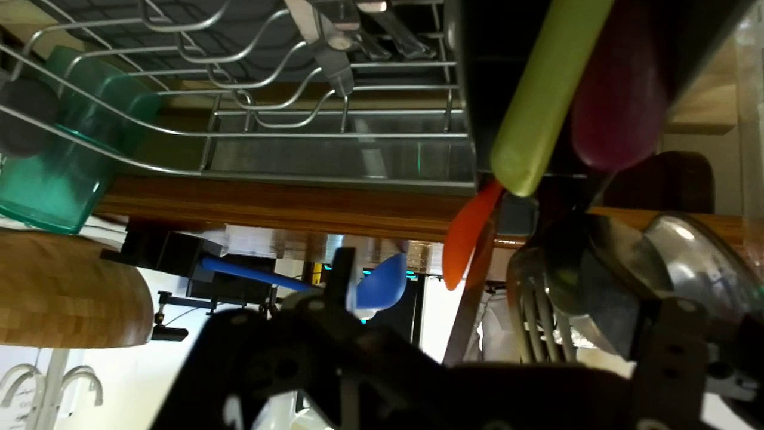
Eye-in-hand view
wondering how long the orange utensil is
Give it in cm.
around 5 centimeters
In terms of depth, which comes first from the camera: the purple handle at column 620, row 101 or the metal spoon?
The purple handle is in front.
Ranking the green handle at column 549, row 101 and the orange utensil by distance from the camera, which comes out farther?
I think the orange utensil.
